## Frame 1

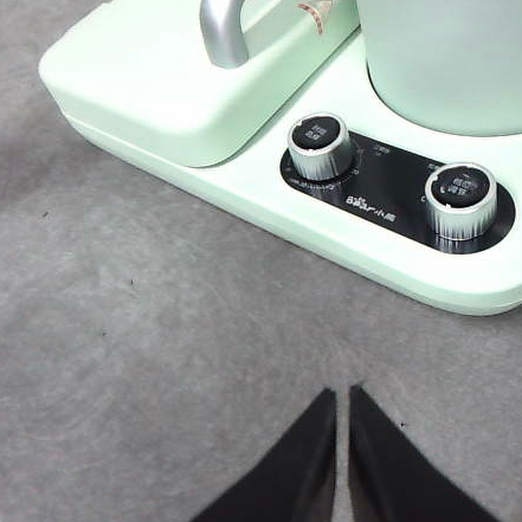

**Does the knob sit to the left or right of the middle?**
Right.

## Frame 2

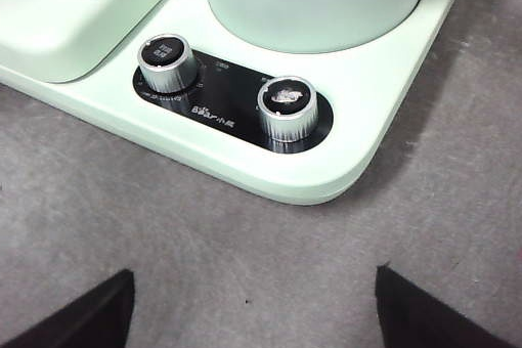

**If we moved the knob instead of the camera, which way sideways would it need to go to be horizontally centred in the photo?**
Right.

